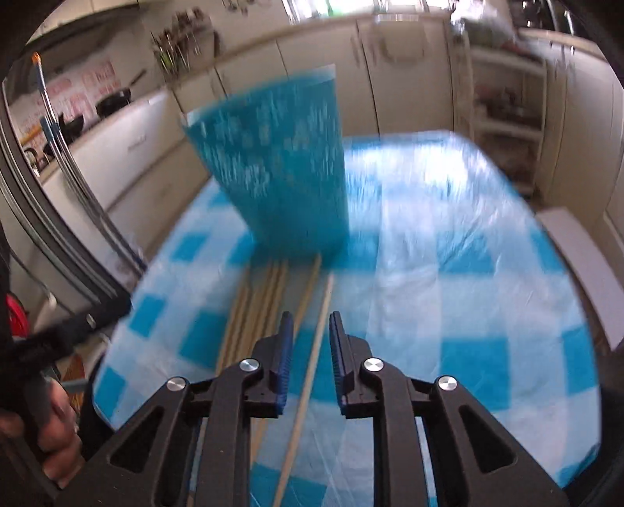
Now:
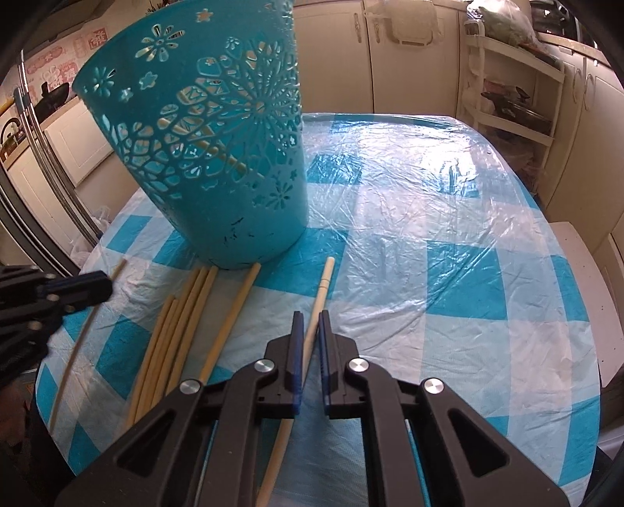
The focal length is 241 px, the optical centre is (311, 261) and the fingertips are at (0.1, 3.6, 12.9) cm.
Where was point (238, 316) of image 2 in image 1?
[311, 297]
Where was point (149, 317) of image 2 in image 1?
[227, 306]
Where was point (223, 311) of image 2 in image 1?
[299, 293]
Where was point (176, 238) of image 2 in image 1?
[248, 242]
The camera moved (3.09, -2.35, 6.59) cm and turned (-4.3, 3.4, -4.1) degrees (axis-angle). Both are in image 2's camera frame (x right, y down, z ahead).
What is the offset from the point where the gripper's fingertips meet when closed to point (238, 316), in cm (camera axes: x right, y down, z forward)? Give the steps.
Match in image 1: (311, 297)
Lens distortion: small
Without the rotation = (311, 297) rotated by (4.3, -3.4, 4.1) degrees = (295, 278)
Shift in x = 295 - 238 = 57 px
Pixels from centre = 295 - 311 = -16 px
Depth = (focal length * move right - pixels from centre * move ahead) / shift = (241 * 3.09 - (-16) * 6.59) / 57 = (744.69 - (-105.44)) / 57 = 850.13 / 57 = 14.9 cm
Right of the camera ≈ -4.8 cm
Down from the camera ≈ 3.6 cm
Offset = (right, down, depth) - fingertips = (-4.8, 3.6, 14.9) - (0.1, 3.6, 12.9) = (-4.9, 0.0, 2.0) cm
Between the fingers? no
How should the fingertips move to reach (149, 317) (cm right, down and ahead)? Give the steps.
Match in image 1: (227, 306)
Lens distortion: too large to triangulate
Estimated depth ≈ 14.7 cm
Right of the camera ≈ -12.2 cm
Down from the camera ≈ 4.2 cm
Offset = (right, down, depth) - fingertips = (-12.2, 4.2, 14.7) - (0.1, 3.6, 12.9) = (-12.3, 0.6, 1.8) cm
Between the fingers? no
